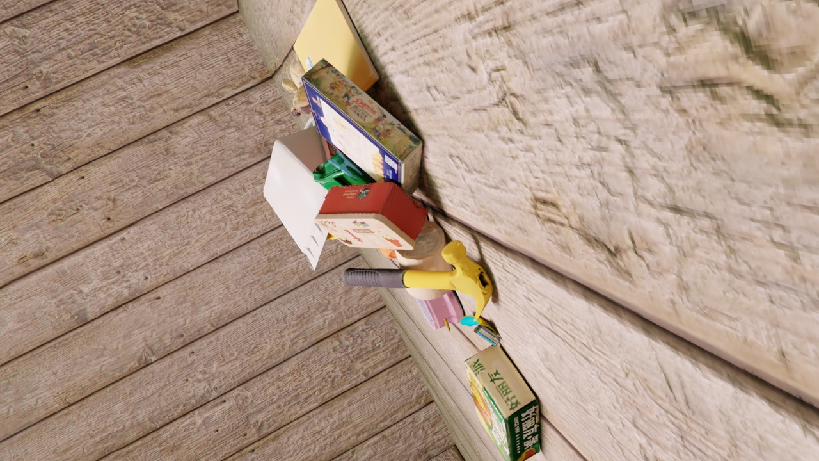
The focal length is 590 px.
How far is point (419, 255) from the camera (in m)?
0.89
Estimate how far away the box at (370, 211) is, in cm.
87.8
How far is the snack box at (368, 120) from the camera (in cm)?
83.3
